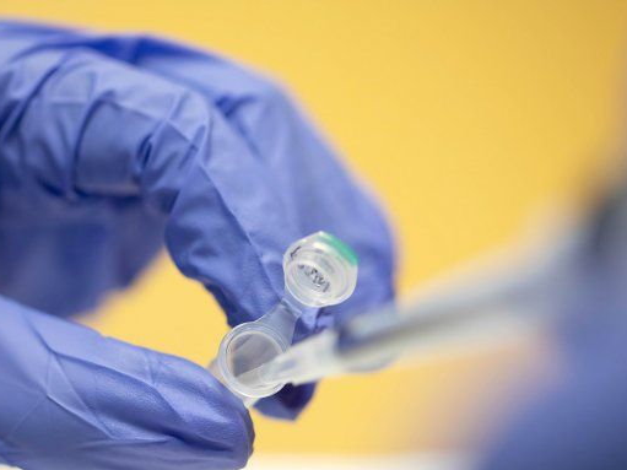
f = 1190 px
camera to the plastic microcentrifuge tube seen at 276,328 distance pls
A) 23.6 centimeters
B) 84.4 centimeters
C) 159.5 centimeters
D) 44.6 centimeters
A) 23.6 centimeters
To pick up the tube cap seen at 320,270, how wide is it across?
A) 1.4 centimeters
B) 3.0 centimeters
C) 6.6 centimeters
A) 1.4 centimeters
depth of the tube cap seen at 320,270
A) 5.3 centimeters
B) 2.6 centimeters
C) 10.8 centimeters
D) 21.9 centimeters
D) 21.9 centimeters
